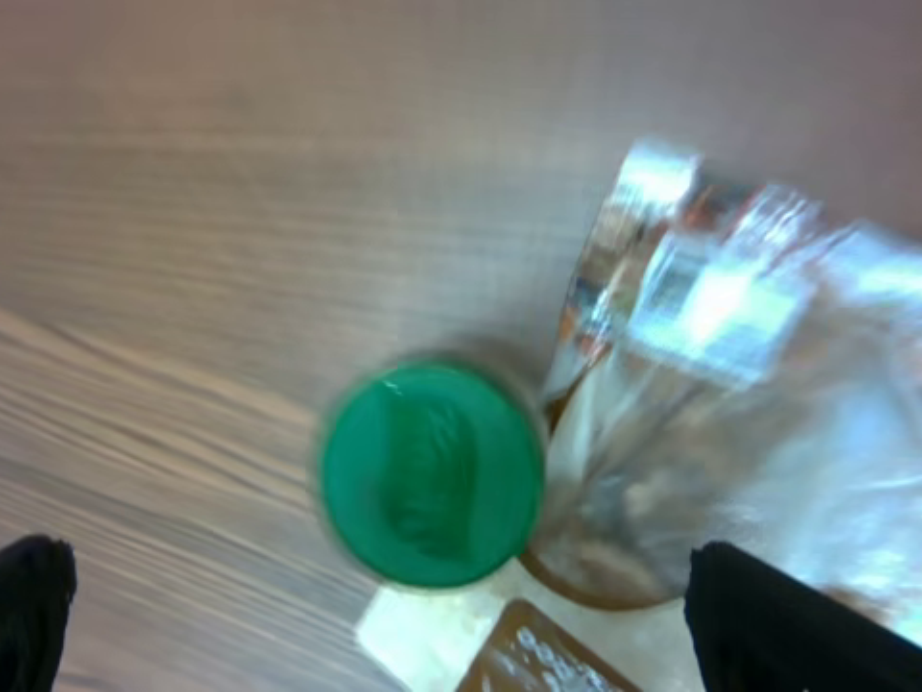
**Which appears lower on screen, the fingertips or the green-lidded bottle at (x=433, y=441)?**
the fingertips

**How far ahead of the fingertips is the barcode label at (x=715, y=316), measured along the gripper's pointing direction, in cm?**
around 11.9 centimetres

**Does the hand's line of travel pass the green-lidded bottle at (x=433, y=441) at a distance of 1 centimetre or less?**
no

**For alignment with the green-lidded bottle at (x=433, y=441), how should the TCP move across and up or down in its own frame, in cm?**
right: 1.1 centimetres; down: 2.3 centimetres

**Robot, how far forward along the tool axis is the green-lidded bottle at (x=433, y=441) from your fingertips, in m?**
around 0.071 metres

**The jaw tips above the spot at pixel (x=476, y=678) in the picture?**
yes

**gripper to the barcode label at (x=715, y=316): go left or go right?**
right

